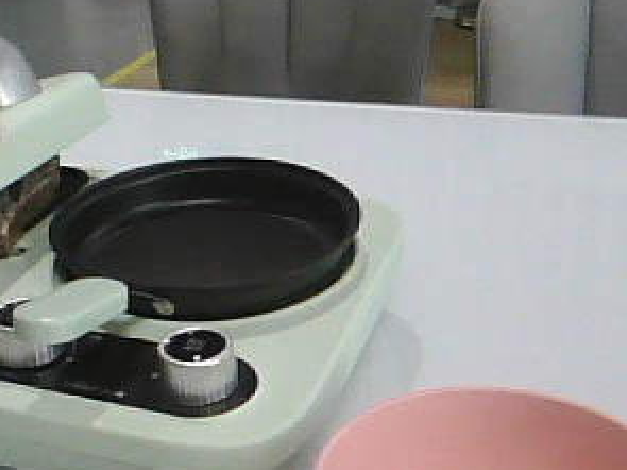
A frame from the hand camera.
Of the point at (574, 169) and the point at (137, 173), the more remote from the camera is the point at (574, 169).
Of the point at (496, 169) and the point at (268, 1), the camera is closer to the point at (496, 169).
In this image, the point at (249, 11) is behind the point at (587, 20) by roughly 51.4 cm.
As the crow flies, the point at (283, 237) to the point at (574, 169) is 30.8 cm.
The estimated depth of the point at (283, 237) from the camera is 57.6 cm.
